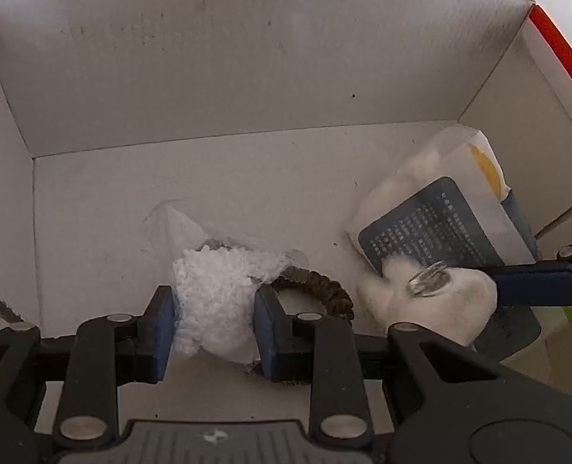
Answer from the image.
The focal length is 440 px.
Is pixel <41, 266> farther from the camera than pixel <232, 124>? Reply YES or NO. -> NO
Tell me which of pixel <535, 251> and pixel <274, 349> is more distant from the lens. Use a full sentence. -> Of pixel <535, 251> and pixel <274, 349>, the more distant from the viewpoint is pixel <535, 251>.
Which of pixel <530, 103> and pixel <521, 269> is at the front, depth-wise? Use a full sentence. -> Pixel <530, 103> and pixel <521, 269> differ in depth, and the closer of them is pixel <521, 269>.
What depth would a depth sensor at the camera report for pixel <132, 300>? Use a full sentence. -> In this image, the depth of pixel <132, 300> is roughly 193 mm.
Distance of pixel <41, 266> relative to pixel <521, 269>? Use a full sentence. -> From pixel <521, 269> to pixel <41, 266> it is 212 mm.
